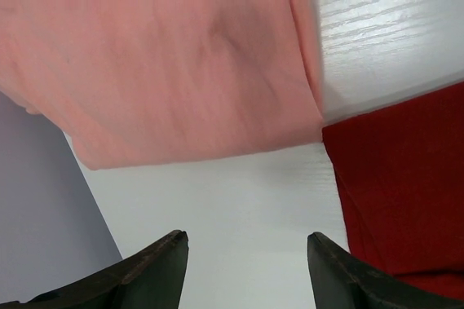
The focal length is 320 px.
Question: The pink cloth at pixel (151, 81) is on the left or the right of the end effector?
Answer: Left

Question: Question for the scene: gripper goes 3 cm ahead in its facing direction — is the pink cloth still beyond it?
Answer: Yes

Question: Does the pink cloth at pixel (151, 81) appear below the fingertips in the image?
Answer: No

